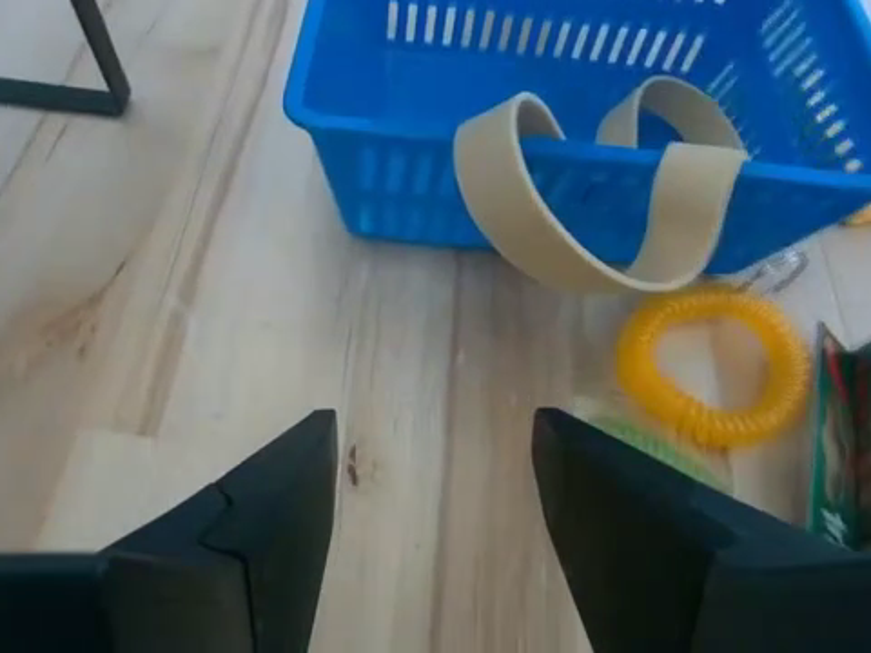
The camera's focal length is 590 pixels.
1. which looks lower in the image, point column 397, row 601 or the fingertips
point column 397, row 601
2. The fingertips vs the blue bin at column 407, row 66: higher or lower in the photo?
lower
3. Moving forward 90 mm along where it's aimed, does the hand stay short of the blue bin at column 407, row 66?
yes
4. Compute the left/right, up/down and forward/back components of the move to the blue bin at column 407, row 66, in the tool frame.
left: 3 mm / up: 75 mm / forward: 150 mm
